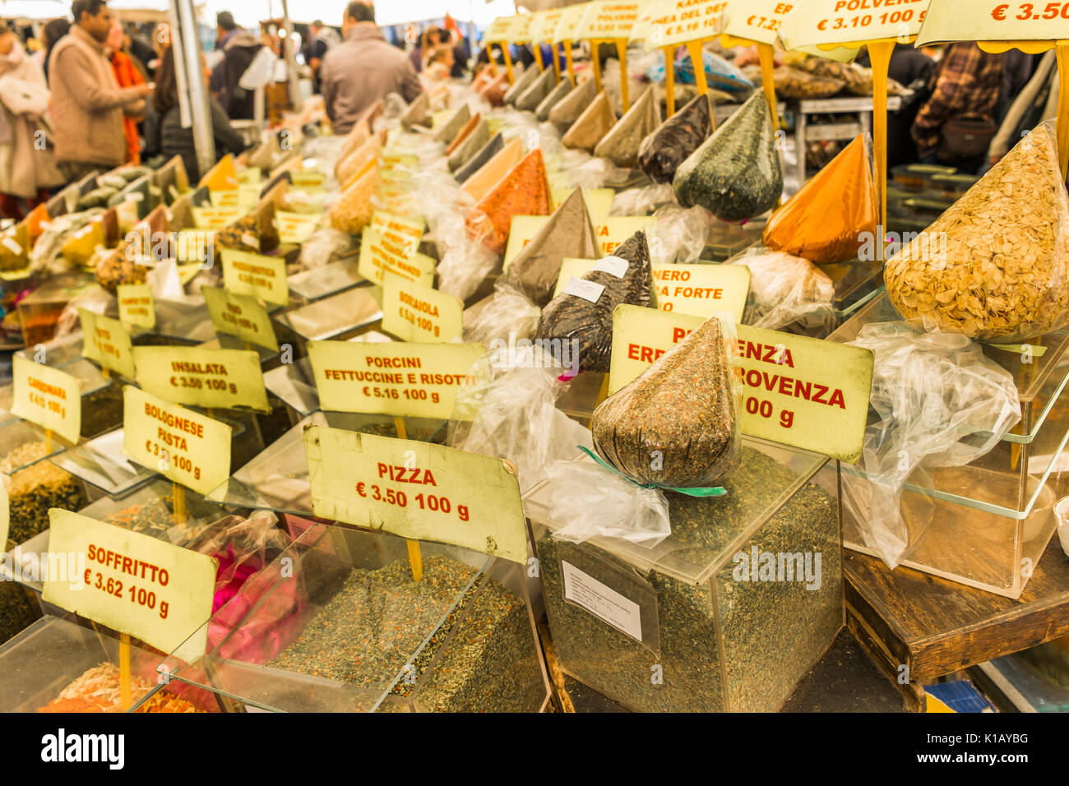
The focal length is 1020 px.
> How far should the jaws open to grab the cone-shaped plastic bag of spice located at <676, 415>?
roughly 92 millimetres
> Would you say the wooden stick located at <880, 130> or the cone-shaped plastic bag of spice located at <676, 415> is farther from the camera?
the wooden stick
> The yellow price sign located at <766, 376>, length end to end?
roughly 210 millimetres
